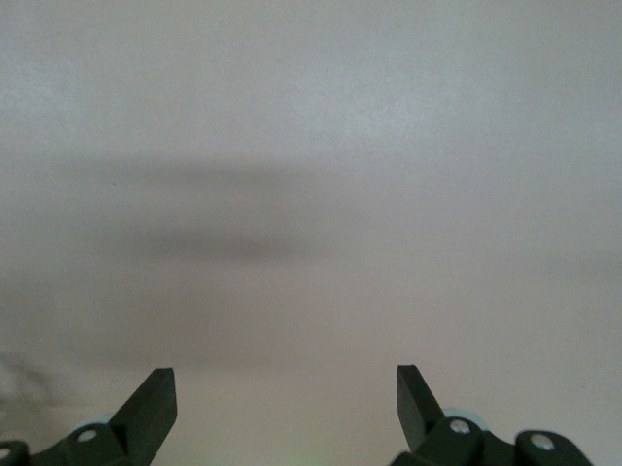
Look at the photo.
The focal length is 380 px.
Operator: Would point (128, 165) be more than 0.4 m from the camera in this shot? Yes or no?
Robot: yes
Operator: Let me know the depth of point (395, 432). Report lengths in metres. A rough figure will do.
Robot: 0.62 m
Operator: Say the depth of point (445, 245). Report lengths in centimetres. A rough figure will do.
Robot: 54 cm
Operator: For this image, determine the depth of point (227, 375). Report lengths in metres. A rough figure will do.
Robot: 0.59 m
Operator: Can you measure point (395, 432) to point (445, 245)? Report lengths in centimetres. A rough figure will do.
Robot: 33 cm
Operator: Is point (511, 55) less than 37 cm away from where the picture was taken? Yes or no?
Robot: no
